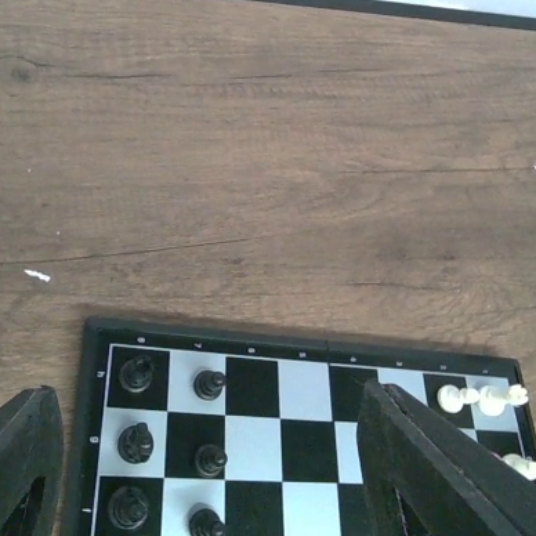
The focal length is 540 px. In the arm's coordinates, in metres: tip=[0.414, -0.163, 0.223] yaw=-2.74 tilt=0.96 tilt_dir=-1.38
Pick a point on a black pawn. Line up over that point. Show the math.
Black pawn: pixel (127, 506)
Going straight down, the gripper lands at: (97, 478)
Offset right in the image ≈ 0.014 m
Offset up in the image ≈ -0.013 m
Image right, in the arm's axes = (cos(yaw), sin(yaw)) = (cos(-2.74), sin(-2.74)) = (-0.920, -0.391)
Image up, in the arm's axes = (-sin(yaw), cos(yaw)) = (0.391, -0.920)
Move = offset right * image right + offset up * image up = 0.014 * (-0.920, -0.391) + (-0.013) * (0.391, -0.920) = (-0.018, 0.006) m
New position = tip + move = (0.414, -0.163) + (-0.018, 0.006) = (0.396, -0.157) m
Distance to move = sqrt((-0.018)^2 + 0.006^2) = 0.019 m
Lined up already (within 0.02 m)? 0.019 < 0.02, so yes
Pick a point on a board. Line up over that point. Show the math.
Board: pixel (288, 492)
Going straight down, the gripper lands at: (97, 478)
Offset right in the image ≈ 0.099 m
Offset up in the image ≈ -0.006 m
Image right, in the arm's axes = (cos(yaw), sin(yaw)) = (cos(-2.74), sin(-2.74)) = (-0.920, -0.391)
Image up, in the arm's axes = (-sin(yaw), cos(yaw)) = (0.391, -0.920)
Move = offset right * image right + offset up * image up = 0.099 * (-0.920, -0.391) + (-0.006) * (0.391, -0.920) = (-0.093, -0.033) m
New position = tip + move = (0.414, -0.163) + (-0.093, -0.033) = (0.321, -0.196) m
Distance to move = sqrt((-0.093)^2 + (-0.033)^2) = 0.099 m
Lined up already (within 0.02 m)? 0.099 >= 0.02, so no
